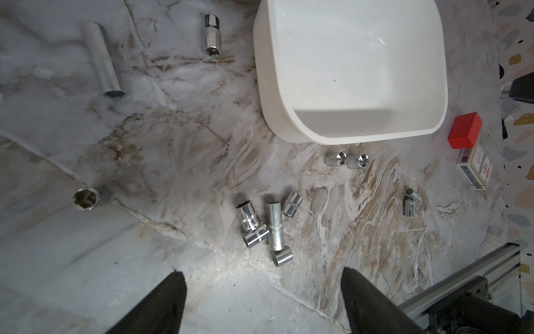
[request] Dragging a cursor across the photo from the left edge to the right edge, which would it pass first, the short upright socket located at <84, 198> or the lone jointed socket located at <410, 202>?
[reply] The short upright socket.
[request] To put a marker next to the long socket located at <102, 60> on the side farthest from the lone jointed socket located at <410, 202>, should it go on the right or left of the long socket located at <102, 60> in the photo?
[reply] Left.
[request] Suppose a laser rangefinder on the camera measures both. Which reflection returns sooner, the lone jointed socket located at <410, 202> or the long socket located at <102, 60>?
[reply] The long socket.
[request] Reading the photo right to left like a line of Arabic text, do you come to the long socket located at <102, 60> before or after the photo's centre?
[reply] After.
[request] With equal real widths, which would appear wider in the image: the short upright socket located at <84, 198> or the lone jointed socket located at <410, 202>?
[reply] The short upright socket.
